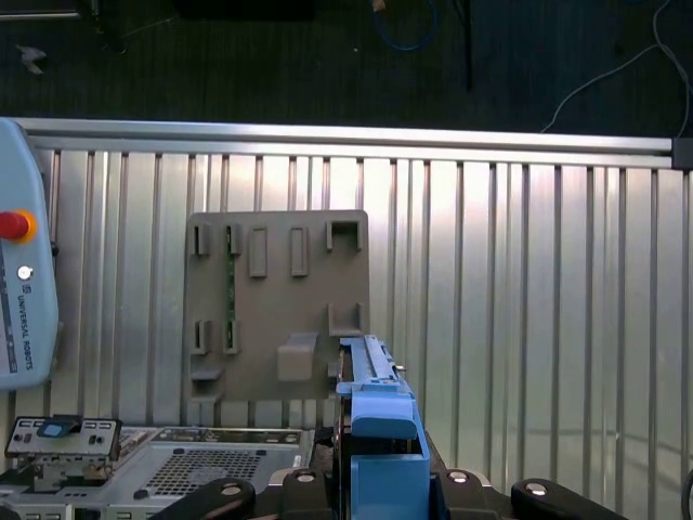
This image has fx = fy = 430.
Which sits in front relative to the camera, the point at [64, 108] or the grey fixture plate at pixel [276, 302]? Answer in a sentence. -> From the camera's viewpoint, the closer of the point at [64, 108] and the grey fixture plate at pixel [276, 302] is the grey fixture plate at pixel [276, 302].
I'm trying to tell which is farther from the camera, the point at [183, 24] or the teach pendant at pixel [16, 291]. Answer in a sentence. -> When the point at [183, 24] and the teach pendant at pixel [16, 291] are compared by camera distance, the farther is the point at [183, 24].
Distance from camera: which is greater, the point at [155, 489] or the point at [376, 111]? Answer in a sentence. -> Seen from the camera, of the point at [155, 489] and the point at [376, 111] the further one is the point at [376, 111].
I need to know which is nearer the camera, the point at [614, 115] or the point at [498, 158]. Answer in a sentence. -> Between the point at [614, 115] and the point at [498, 158], the one more in the foreground is the point at [498, 158].
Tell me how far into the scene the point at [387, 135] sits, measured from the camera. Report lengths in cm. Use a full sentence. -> The camera's distance to the point at [387, 135] comes out to 50.8 cm.
